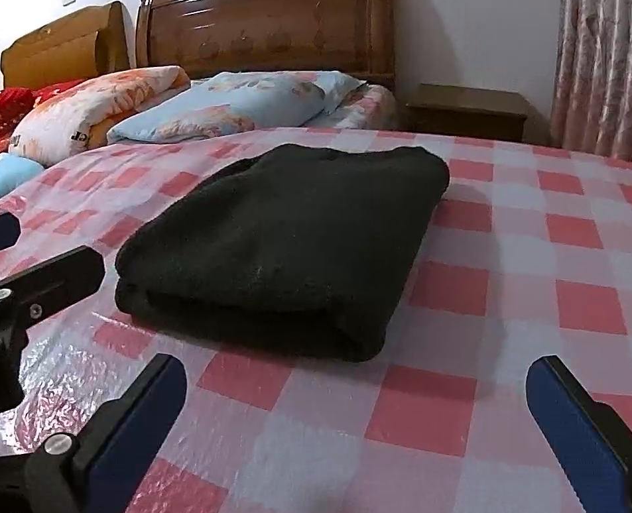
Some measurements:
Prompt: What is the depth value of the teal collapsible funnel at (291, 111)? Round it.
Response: not in the image

Prompt: So how far is the point at (180, 498) from the point at (536, 458)? Round it.
Response: approx. 19 cm

